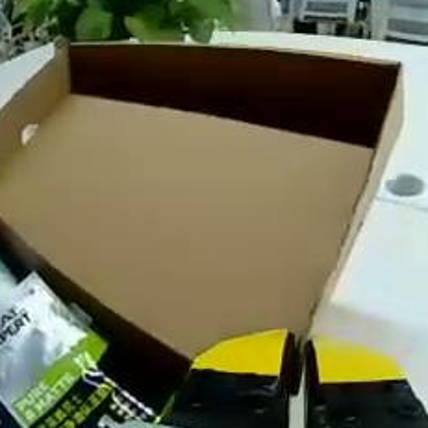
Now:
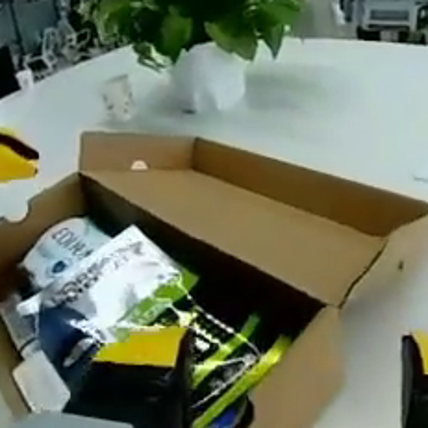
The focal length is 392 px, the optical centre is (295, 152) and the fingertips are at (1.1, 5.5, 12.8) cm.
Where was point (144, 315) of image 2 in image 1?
[51, 390]
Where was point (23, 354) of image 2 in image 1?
out of view
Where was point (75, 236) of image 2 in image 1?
out of view
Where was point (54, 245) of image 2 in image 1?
out of view
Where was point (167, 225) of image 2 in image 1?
[64, 276]
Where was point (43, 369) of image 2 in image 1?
out of view
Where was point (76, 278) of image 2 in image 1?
out of view
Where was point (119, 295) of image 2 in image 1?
[23, 364]
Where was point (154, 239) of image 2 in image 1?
[57, 291]
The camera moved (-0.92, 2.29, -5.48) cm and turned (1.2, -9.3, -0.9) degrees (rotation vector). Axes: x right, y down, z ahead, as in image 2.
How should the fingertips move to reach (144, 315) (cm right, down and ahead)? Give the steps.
Match in image 1: (51, 390)
Lens distortion: too large to triangulate
Depth by eye ≈ 21.2 cm
Right of the camera ≈ -9.3 cm
Down from the camera ≈ 10.0 cm
Offset = (right, down, depth) - fingertips = (-9.3, 10.0, 21.2) - (1.1, 5.5, 12.8) = (-10.4, 4.5, 8.4) cm
Between the fingers? no
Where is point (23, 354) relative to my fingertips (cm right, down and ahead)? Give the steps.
Match in image 1: out of view, so can't triangulate
Depth by eye ≈ 21.0 cm
Right of the camera ≈ -20.3 cm
Down from the camera ≈ 15.1 cm
Offset = (right, down, depth) - fingertips = (-20.3, 15.1, 21.0) - (1.1, 5.5, 12.8) = (-21.4, 9.6, 8.2) cm
Between the fingers? no
